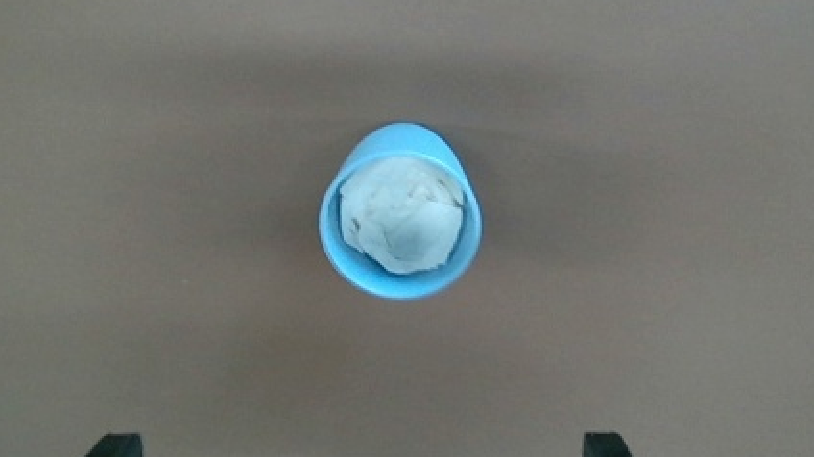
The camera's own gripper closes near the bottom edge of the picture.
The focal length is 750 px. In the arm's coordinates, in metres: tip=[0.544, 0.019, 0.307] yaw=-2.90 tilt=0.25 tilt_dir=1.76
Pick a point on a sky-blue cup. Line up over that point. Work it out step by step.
Sky-blue cup: at (400, 139)
Going straight down, the gripper lands at: (396, 145)
Gap right in the picture ≈ 0.001 m
Gap up in the picture ≈ -0.004 m
Picture right, in the arm's axes = (cos(yaw), sin(yaw)) = (cos(-2.90), sin(-2.90)) = (-0.971, -0.239)
Picture up, in the arm's axes = (-sin(yaw), cos(yaw)) = (0.239, -0.971)
Move = gap right × picture right + gap up × picture up = 0.001 × (-0.971, -0.239) + (-0.004) × (0.239, -0.971) = (-0.002, 0.004) m
Target = tip + move = (0.544, 0.019) + (-0.002, 0.004) = (0.542, 0.023) m
Length of the move = √((-0.002)² + 0.004²) = 0.004 m
Already lined up (within 0.02 m)? 0.004 < 0.02, so yes
